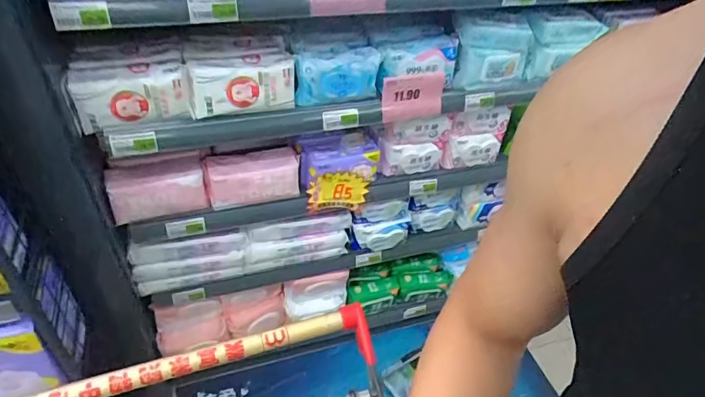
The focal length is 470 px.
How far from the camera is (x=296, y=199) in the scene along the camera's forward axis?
1.112 meters

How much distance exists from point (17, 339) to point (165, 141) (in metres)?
0.405

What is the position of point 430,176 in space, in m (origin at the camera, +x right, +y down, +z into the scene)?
(0.200, -0.057, 1.211)

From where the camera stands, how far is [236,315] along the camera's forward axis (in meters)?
1.296

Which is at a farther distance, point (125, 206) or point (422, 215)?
point (422, 215)

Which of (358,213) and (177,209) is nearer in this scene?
(177,209)

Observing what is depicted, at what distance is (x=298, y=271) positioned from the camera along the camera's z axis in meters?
1.270

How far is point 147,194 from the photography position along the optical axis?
0.981m

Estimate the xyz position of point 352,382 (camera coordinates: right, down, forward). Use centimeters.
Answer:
(-0.1, 58.7, 150.5)

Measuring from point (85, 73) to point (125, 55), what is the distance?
0.073 m

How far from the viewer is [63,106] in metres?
0.792

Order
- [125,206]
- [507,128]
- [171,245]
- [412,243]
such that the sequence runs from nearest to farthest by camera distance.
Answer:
[125,206] < [171,245] < [507,128] < [412,243]

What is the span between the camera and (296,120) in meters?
0.979

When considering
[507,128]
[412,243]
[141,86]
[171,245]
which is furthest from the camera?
[412,243]

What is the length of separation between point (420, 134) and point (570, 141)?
34.53 inches

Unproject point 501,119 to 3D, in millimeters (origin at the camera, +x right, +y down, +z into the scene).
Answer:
(369, -196, 1168)

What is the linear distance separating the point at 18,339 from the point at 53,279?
110 mm

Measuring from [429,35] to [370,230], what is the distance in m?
0.520

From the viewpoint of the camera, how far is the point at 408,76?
0.992 metres

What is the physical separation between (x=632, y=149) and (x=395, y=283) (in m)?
1.242

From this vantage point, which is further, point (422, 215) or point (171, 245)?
point (422, 215)

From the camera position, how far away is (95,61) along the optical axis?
81.0 cm

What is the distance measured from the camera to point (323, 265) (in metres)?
1.285
